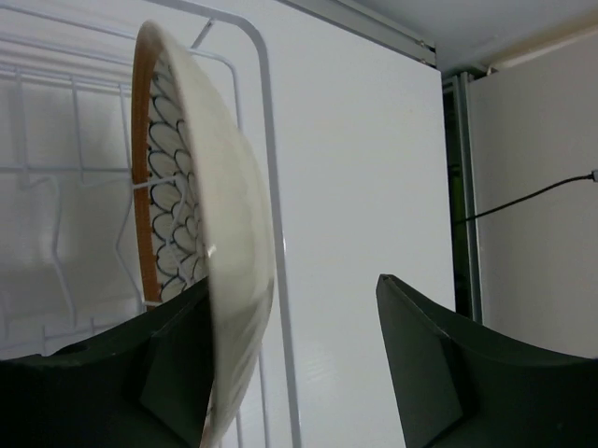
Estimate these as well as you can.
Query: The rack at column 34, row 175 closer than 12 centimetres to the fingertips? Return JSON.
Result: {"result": false}
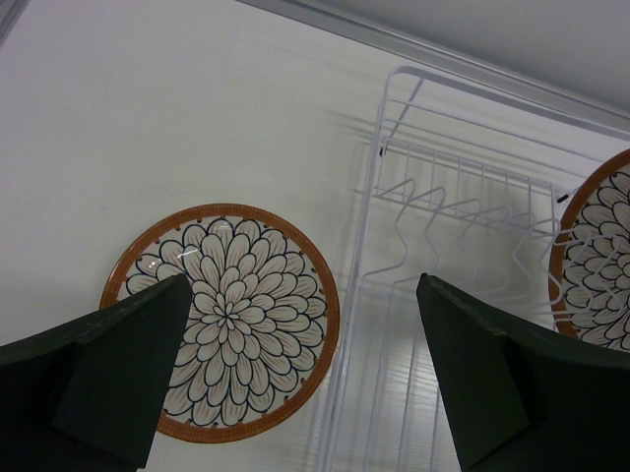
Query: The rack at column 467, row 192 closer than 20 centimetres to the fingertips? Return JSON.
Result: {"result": false}
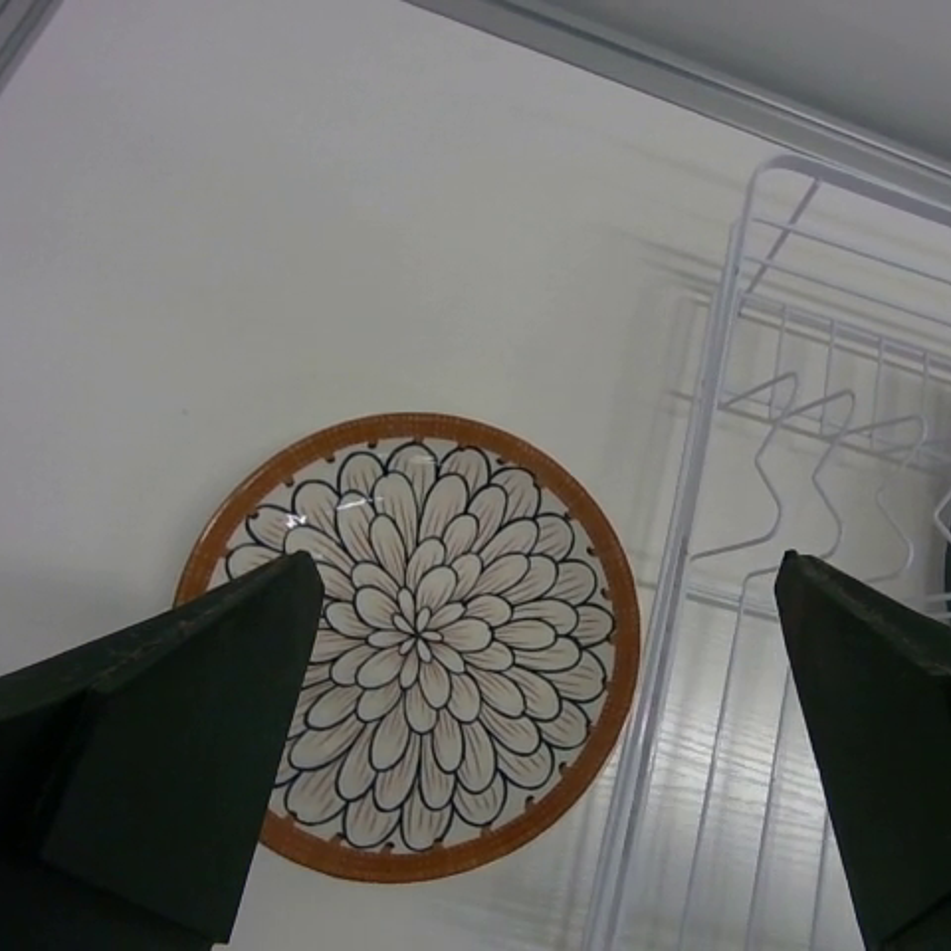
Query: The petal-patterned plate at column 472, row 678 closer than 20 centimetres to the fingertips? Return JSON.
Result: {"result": false}
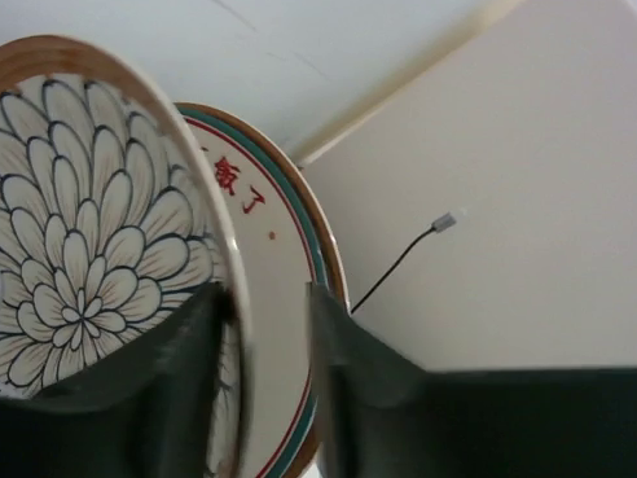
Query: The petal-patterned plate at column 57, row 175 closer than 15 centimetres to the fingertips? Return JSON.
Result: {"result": true}
